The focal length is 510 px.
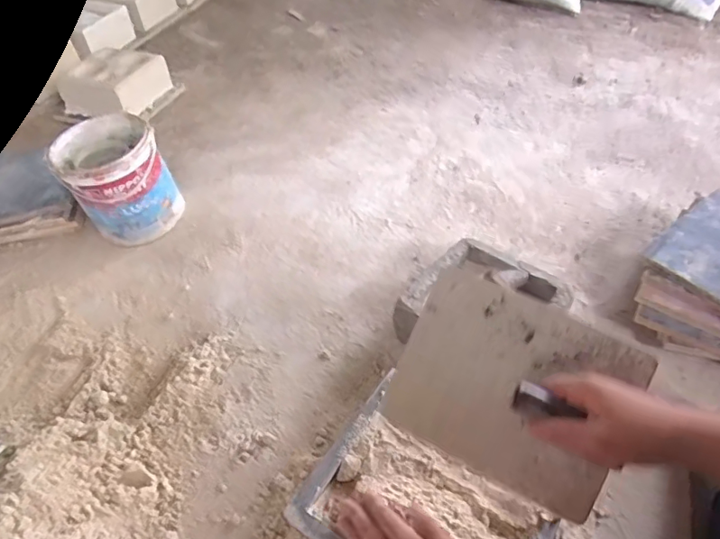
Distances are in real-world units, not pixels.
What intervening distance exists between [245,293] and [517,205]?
55.9 centimetres

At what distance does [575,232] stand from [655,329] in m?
0.254

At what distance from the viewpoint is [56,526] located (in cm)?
59.9

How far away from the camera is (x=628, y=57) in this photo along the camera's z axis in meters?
1.433

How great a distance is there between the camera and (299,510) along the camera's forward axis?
0.528m

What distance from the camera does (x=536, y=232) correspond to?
981 millimetres

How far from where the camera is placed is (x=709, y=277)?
759 mm

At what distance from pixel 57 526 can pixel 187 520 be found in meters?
0.146

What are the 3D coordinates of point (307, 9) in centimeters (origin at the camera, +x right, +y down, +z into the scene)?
(-18.2, -89.7, 174.4)

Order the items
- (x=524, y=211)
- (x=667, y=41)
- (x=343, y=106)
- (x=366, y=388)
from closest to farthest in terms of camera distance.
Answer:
1. (x=366, y=388)
2. (x=524, y=211)
3. (x=343, y=106)
4. (x=667, y=41)

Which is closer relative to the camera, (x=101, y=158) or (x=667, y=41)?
(x=101, y=158)

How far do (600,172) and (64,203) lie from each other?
1.105 metres

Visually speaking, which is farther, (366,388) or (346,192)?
(346,192)

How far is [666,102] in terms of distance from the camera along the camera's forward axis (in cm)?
129.9

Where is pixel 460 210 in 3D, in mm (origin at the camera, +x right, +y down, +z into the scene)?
(202, -119, 1017)

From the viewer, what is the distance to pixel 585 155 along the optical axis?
1138mm

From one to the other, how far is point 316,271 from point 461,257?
0.263 meters

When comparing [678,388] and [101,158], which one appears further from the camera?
[101,158]

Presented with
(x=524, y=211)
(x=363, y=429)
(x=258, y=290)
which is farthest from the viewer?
(x=524, y=211)

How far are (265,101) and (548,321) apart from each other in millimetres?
1063

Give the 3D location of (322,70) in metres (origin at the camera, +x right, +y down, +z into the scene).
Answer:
(-0.106, -0.563, 1.431)

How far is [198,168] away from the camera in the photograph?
1.107 meters

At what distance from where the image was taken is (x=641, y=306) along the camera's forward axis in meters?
0.788
